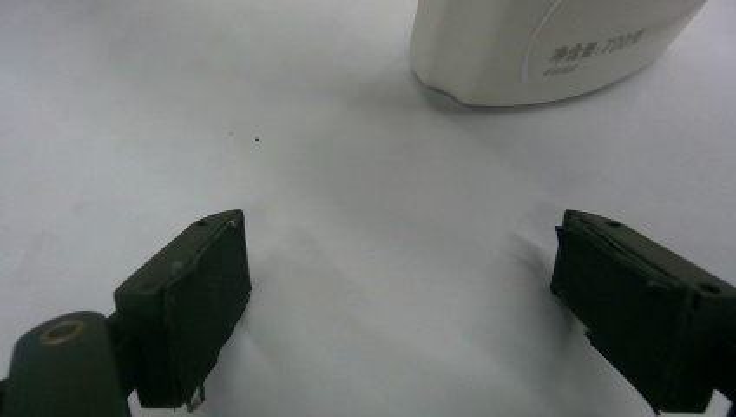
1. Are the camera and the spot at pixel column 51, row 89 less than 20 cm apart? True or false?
true
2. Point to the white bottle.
column 540, row 46
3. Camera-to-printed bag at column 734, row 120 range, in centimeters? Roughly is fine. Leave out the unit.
not in this picture
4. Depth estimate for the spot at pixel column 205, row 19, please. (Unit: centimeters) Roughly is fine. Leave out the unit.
15
